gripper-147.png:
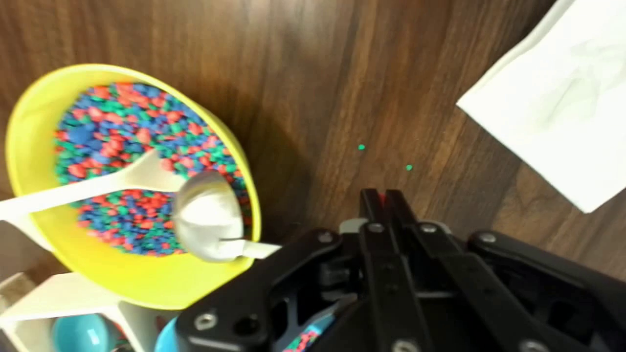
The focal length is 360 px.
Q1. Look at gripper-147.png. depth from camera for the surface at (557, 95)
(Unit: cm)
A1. 22.2

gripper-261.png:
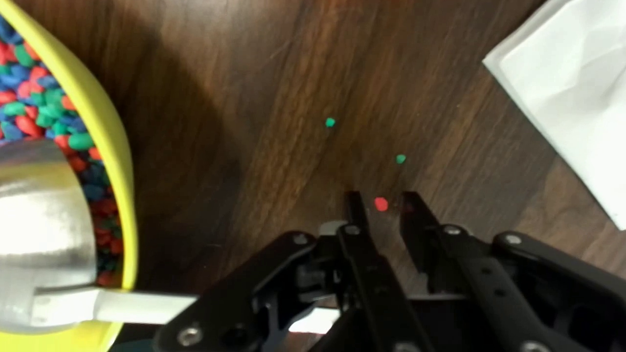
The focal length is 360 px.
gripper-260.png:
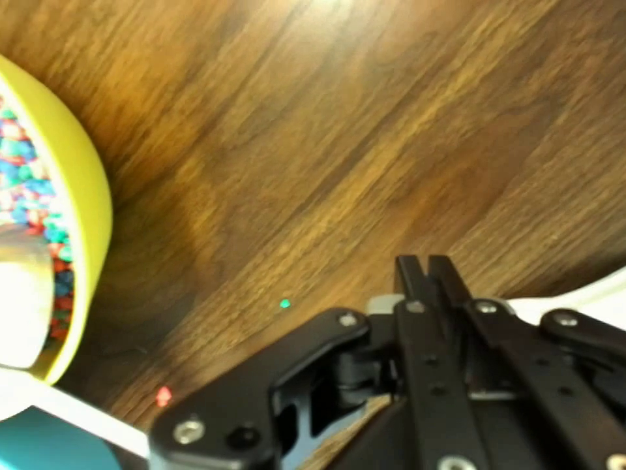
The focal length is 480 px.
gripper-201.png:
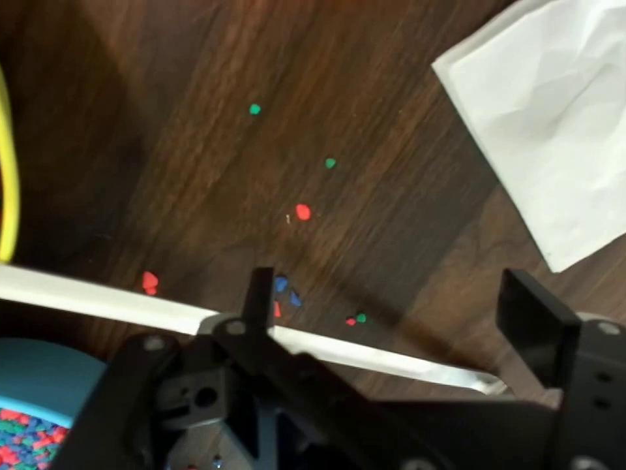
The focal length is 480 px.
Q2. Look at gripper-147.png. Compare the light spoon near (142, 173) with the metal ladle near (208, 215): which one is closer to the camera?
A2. metal ladle

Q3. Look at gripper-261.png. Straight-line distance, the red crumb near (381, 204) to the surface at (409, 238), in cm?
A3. 2.6

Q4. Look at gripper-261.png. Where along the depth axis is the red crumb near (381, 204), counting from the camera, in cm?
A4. 17.7

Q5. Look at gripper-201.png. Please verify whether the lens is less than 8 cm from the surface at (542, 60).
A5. Nope.

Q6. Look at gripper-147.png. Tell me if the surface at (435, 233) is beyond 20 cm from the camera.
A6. Nope.

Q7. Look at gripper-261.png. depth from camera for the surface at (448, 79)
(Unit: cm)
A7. 15.6

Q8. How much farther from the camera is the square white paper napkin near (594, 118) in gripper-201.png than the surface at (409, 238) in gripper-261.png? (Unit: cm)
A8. 4.1

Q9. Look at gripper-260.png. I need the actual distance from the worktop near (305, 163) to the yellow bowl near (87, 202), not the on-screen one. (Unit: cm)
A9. 8.6

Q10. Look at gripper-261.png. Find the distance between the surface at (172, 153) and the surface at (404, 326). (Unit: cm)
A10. 13.0

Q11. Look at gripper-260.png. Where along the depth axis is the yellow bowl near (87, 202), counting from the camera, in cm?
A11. 17.9

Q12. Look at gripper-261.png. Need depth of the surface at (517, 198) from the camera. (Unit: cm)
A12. 17.8

